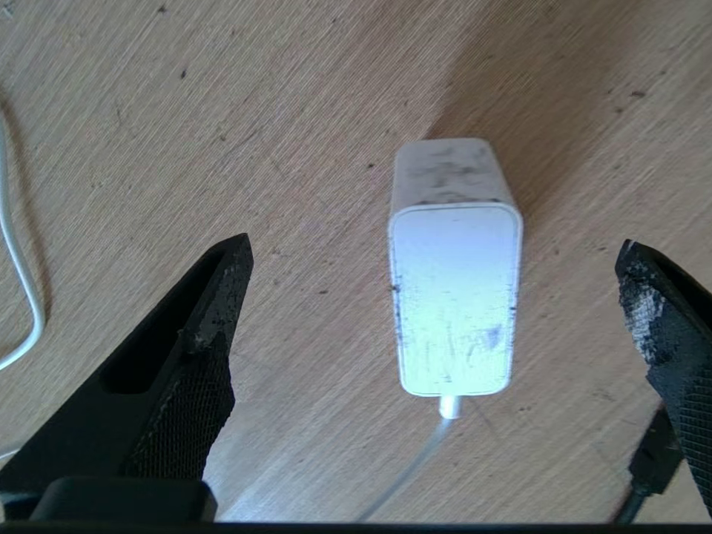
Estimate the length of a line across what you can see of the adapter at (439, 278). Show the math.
Actual size ≈ 2.9 cm
Edges: (390, 278), (519, 278)
Size in pixels = 519 − 390 = 129 px
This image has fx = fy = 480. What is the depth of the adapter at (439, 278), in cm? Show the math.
Depth = focal length × actual size ÷ size in pixels = 480 × 2.9 ÷ 129 = 10.8 cm
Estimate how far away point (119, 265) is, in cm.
17.0
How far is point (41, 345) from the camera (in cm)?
18.1
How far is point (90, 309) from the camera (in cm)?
17.5
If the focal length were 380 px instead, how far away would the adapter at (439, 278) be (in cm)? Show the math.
Depth = focal length × actual size ÷ size in pixels = 380 × 2.9 ÷ 129 = 8.5 cm
